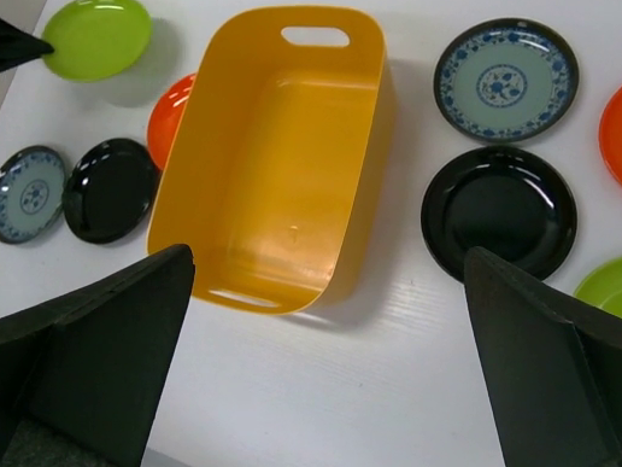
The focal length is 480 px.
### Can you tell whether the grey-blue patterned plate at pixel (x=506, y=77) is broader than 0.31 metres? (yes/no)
No.

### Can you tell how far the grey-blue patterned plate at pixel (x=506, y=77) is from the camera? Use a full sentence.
The distance between the lens and the grey-blue patterned plate at pixel (x=506, y=77) is 0.528 metres.

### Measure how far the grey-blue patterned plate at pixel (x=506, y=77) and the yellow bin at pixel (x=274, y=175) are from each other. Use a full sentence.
The actual distance between the grey-blue patterned plate at pixel (x=506, y=77) and the yellow bin at pixel (x=274, y=175) is close to 0.293 metres.

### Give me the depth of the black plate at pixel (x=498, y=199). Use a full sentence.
The distance between the lens and the black plate at pixel (x=498, y=199) is 0.490 metres.

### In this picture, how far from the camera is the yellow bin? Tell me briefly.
The yellow bin sits 0.578 metres from the camera.

